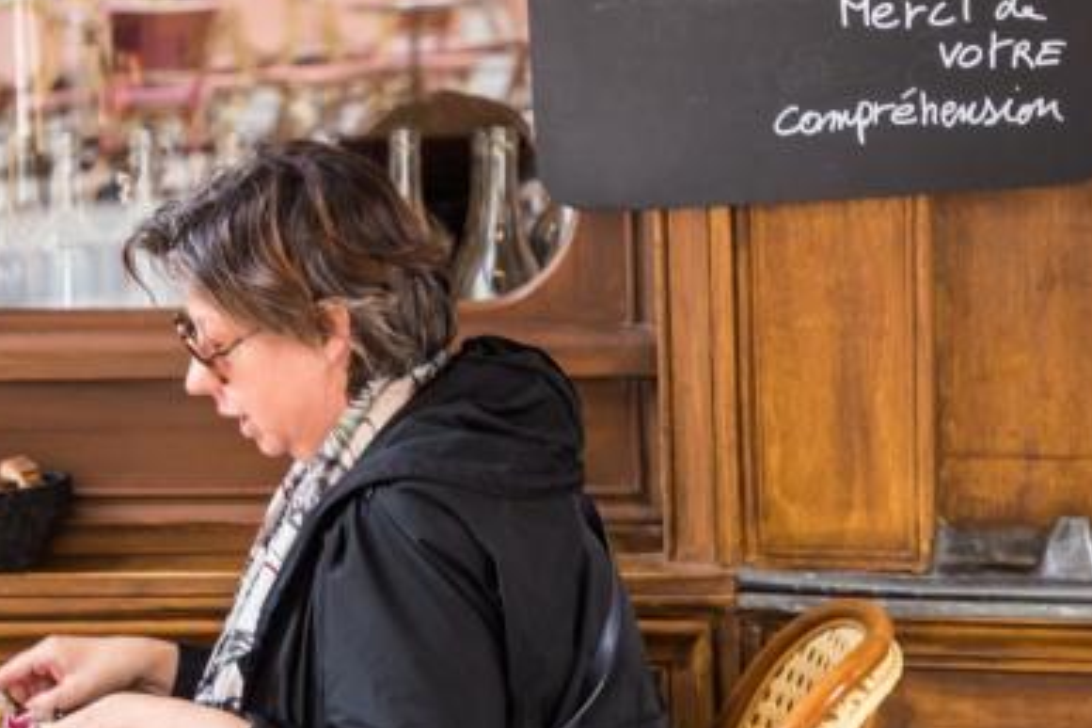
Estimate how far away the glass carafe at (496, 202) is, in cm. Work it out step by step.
Edges: (487, 126), (497, 299)
True span ≈ 26.1 cm
Span in pixels = sqrt((497 - 487)^2 + (299 - 126)^2) = 173 px
Focal length ≈ 3050 px
Distance = focal length * true span / span in pixels = 3050 * 26.1 / 173 = 460.1 cm
